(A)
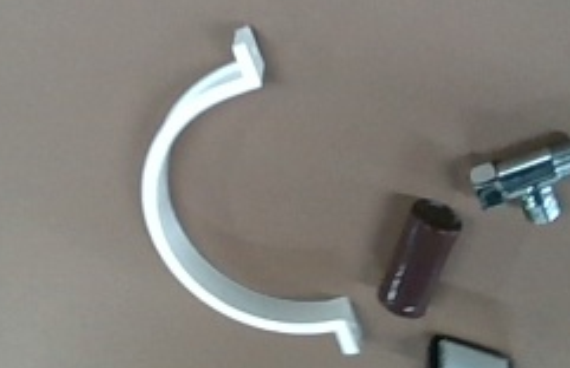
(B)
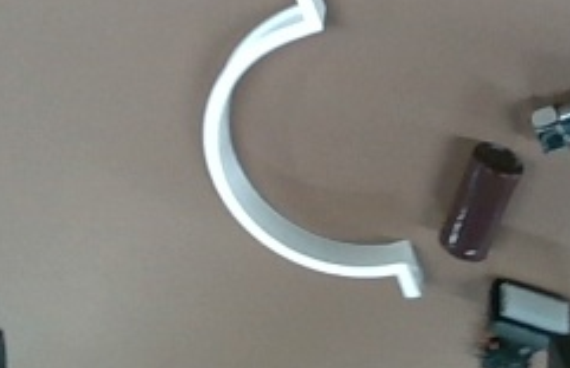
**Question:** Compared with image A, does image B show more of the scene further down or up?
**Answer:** down

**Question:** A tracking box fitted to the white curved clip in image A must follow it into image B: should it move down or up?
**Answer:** up

